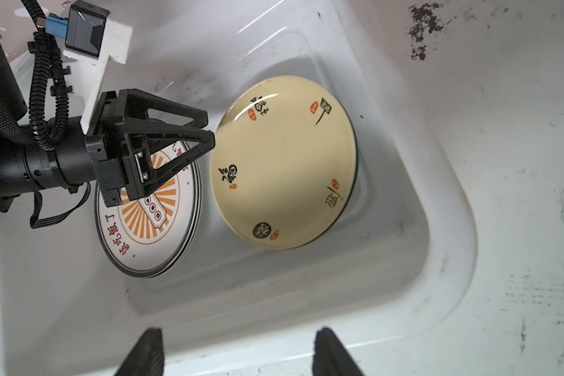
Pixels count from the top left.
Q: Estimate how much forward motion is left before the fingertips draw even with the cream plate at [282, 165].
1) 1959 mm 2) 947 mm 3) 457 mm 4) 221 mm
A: 4
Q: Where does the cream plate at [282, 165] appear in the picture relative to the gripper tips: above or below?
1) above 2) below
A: 1
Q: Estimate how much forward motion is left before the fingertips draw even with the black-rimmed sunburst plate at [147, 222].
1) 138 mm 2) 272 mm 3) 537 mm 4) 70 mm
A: 2
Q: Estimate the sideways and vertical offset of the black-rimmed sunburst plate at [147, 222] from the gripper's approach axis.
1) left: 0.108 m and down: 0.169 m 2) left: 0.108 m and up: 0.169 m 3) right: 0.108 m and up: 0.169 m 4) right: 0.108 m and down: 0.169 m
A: 1
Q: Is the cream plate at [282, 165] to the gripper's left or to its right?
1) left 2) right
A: 2
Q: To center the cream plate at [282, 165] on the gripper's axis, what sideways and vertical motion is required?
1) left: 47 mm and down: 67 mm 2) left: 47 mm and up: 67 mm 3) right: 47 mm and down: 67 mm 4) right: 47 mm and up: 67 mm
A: 3
